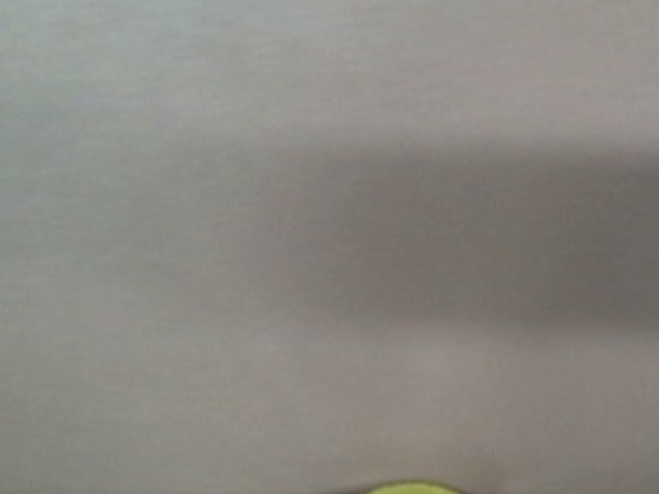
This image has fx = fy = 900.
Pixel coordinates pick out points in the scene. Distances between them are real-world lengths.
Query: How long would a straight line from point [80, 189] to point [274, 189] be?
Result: Approx. 33 mm.
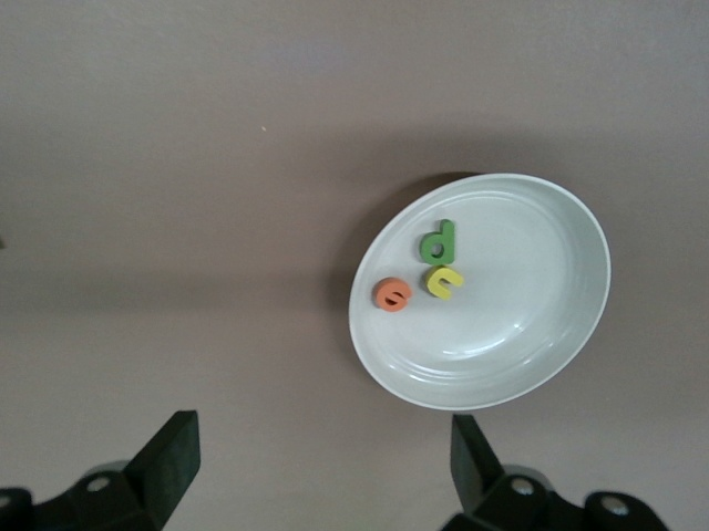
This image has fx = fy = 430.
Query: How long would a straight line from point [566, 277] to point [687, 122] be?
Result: Approx. 135 mm.
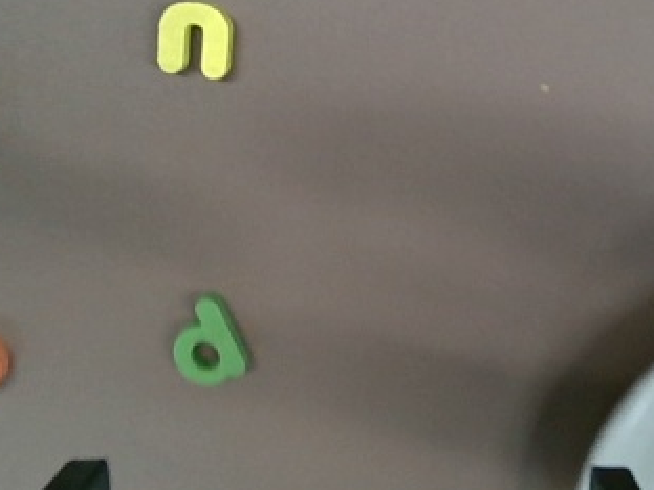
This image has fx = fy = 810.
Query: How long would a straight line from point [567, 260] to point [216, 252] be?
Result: Approx. 127 mm.
